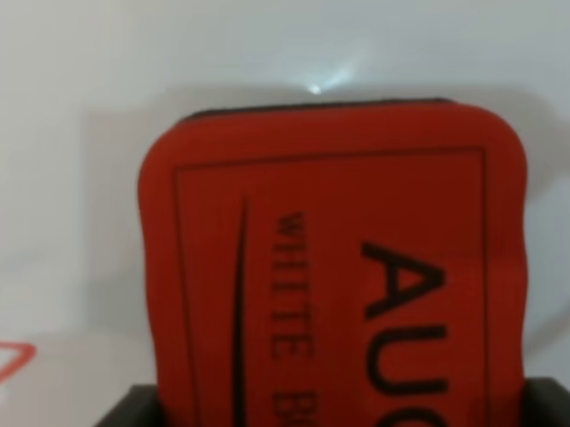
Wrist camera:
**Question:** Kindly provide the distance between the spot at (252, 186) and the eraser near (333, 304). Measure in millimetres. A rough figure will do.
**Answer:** 21 millimeters.

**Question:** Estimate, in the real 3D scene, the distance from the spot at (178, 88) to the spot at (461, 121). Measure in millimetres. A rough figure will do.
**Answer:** 80 millimeters.

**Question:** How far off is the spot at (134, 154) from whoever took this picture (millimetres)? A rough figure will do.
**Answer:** 169 millimeters.

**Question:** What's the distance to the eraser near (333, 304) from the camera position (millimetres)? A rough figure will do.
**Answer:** 107 millimeters.

